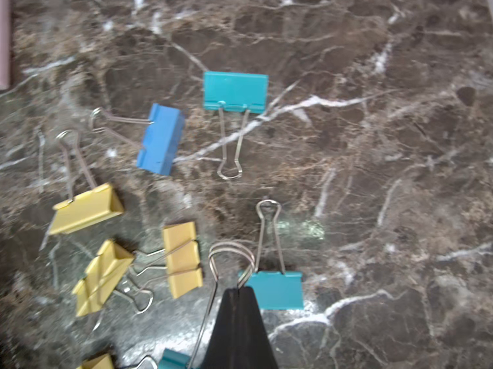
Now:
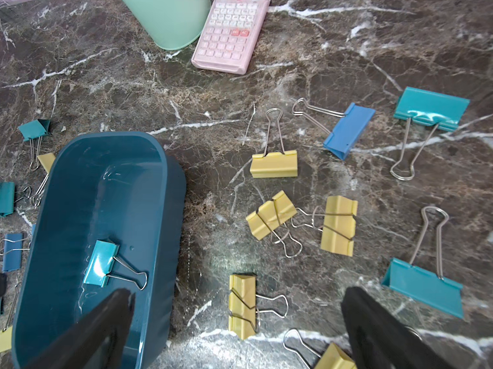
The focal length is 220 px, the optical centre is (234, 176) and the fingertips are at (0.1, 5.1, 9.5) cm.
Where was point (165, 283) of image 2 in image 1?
out of view
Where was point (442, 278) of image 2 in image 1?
[285, 274]
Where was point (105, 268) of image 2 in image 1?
out of view
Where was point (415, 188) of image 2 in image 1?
[246, 185]
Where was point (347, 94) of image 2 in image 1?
[153, 90]
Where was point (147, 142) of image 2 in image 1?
out of view
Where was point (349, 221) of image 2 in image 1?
[190, 248]
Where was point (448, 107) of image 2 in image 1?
[251, 88]
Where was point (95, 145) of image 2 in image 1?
out of view
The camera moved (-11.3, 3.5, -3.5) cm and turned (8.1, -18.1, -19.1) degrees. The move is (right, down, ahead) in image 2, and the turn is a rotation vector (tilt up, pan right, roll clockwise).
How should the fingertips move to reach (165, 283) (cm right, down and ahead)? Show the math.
In image 1: out of view, so can't triangulate
Depth by eye ~ 22.1 cm
Right of the camera ~ -6.9 cm
Down from the camera ~ 10.0 cm
Offset = (right, down, depth) - fingertips = (-6.9, 10.0, 22.1) - (0.1, 5.1, 9.5) = (-7.0, 4.9, 12.6) cm
Between the fingers? no
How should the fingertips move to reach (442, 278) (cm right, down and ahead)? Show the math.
In image 1: (285, 274)
Lens distortion: small
Without the rotation = (285, 274) rotated by (-8.1, 18.1, 19.1) degrees = (323, 355)
Shift in x = 323 - 442 = -119 px
Pixels from centre = 323 - 234 = 89 px
Depth = (focal length * move right - pixels from centre * move ahead) / shift = (220 * (-11.3) - 89 * (-3.5)) / (-119) = (-2486 - (-311.5)) / (-119) = -2174.5 / (-119) = 18.3 cm
Right of the camera ~ 17.4 cm
Down from the camera ~ 8.0 cm
Offset = (right, down, depth) - fingertips = (17.4, 8.0, 18.3) - (0.1, 5.1, 9.5) = (17.3, 2.9, 8.8) cm
Between the fingers? no
